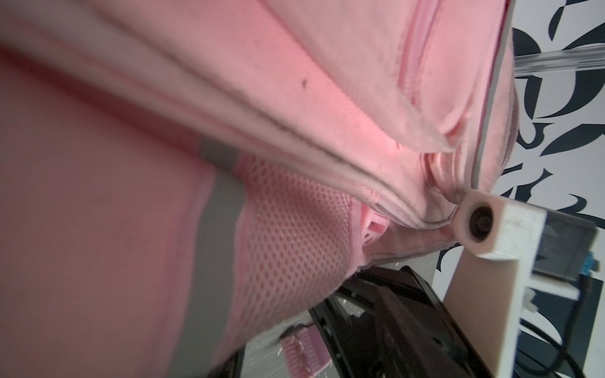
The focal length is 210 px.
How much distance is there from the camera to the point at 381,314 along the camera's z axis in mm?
86

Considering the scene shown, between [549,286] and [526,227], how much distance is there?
0.088 feet

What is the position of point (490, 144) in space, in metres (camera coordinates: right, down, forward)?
(0.105, -0.020, 0.123)

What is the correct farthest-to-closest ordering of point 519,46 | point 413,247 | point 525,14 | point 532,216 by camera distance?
point 519,46
point 525,14
point 413,247
point 532,216

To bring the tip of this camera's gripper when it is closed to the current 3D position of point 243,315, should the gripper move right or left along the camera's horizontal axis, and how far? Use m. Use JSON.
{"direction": "left", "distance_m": 0.017}

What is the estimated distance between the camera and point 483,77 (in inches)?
3.61

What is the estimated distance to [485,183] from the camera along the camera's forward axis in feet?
0.43

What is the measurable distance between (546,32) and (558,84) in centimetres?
13.7

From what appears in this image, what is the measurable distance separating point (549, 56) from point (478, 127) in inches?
29.48

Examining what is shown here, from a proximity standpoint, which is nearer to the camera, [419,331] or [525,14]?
[419,331]

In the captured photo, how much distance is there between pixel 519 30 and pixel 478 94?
26.60 inches

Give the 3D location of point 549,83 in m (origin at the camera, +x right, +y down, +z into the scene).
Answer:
(0.639, -0.244, 0.563)

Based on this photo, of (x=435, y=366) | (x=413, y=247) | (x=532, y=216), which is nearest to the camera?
(x=435, y=366)

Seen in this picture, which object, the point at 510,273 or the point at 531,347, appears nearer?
the point at 510,273

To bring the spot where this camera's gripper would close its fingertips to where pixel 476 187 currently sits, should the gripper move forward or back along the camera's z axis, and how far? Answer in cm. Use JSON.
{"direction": "forward", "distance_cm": 3.6}

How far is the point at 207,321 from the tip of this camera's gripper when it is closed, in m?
0.05

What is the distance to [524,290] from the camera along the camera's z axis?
99 mm

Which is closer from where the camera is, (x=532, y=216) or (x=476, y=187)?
(x=532, y=216)

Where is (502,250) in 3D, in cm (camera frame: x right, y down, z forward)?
(8.9, 3.0, 9.8)

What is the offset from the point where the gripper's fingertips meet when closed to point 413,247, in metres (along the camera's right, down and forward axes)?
(0.077, -0.006, 0.061)

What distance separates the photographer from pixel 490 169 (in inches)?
5.13

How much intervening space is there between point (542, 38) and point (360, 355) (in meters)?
0.80

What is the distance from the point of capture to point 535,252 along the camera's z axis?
9.6cm

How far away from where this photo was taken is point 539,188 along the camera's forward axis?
0.54 metres

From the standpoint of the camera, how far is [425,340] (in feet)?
0.21

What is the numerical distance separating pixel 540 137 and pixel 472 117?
2.295ft

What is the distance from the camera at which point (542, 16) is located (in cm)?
47.1
